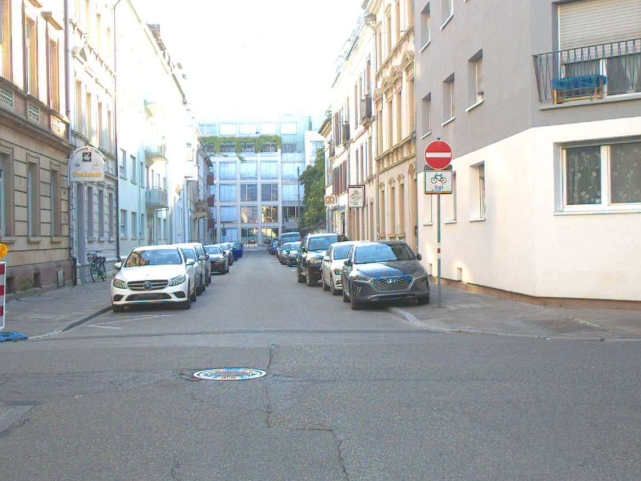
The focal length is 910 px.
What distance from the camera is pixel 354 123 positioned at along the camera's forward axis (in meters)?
51.9

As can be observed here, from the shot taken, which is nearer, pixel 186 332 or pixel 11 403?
pixel 11 403

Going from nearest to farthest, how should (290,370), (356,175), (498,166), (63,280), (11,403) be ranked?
(11,403) < (290,370) < (498,166) < (63,280) < (356,175)

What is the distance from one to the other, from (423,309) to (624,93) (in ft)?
19.2

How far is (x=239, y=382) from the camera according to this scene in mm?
9185

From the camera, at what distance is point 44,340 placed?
49.8 feet

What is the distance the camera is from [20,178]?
2397cm

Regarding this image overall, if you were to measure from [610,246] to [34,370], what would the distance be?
1118 cm

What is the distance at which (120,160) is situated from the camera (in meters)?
42.0

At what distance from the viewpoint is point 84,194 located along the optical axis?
1282 inches

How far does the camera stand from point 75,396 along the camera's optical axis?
858cm

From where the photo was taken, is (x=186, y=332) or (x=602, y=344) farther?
(x=186, y=332)

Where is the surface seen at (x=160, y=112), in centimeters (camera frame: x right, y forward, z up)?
(-967, 5475, 739)

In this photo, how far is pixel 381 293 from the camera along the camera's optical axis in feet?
65.9

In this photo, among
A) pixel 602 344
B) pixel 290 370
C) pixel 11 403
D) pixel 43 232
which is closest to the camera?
pixel 11 403

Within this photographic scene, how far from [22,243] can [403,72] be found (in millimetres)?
16193

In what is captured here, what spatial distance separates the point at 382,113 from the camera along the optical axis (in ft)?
135

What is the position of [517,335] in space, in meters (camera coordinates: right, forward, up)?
(3.11, 14.49, -1.42)

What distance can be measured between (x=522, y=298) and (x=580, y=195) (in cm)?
259

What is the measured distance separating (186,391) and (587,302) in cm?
1085

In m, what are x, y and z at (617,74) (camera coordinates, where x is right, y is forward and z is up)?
(5.48, 16.96, 2.93)

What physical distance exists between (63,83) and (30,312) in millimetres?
11860

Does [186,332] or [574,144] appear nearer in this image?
[186,332]
